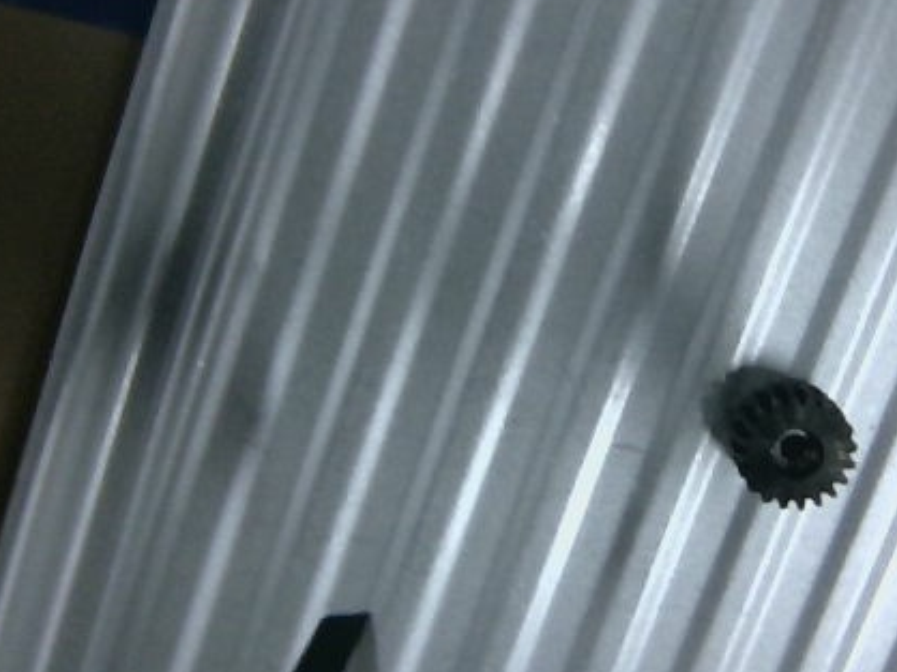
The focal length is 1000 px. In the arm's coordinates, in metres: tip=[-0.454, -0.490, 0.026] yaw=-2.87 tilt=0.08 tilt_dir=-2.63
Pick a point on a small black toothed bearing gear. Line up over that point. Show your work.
Small black toothed bearing gear: pixel (790, 441)
Going straight down, the gripper lands at: (641, 557)
Gap right in the image ≈ 0.027 m
Gap up in the image ≈ 0.025 m
Image right, in the arm's axes = (cos(yaw), sin(yaw)) = (cos(-2.87), sin(-2.87)) = (-0.963, -0.268)
Image up, in the arm's axes = (-sin(yaw), cos(yaw)) = (0.268, -0.963)
Move = gap right × image right + gap up × image up = 0.027 × (-0.963, -0.268) + 0.025 × (0.268, -0.963) = (-0.019, -0.031) m
New position = tip + move = (-0.454, -0.490) + (-0.019, -0.031) = (-0.473, -0.521) m
Distance to move = √((-0.019)² + (-0.031)²) = 0.036 m
Lined up already (within 0.02 m)? 0.036 ≥ 0.02, so no
